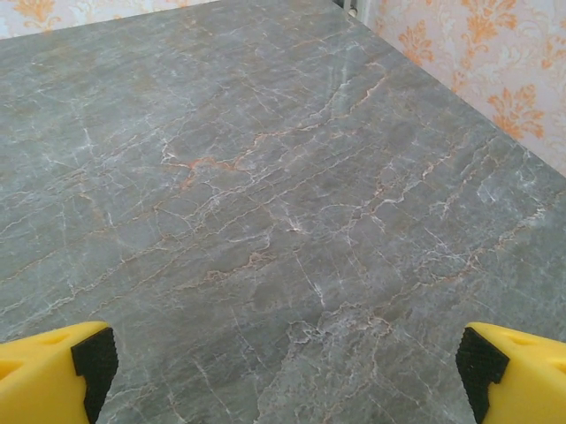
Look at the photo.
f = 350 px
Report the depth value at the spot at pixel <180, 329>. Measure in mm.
157 millimeters.

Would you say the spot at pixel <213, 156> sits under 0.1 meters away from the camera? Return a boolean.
False

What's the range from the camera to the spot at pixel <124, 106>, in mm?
268 millimeters.

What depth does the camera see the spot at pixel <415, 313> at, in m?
0.159 meters.

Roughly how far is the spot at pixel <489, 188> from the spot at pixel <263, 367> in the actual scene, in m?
0.166 meters.

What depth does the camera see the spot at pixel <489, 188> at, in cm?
20.7 centimeters.

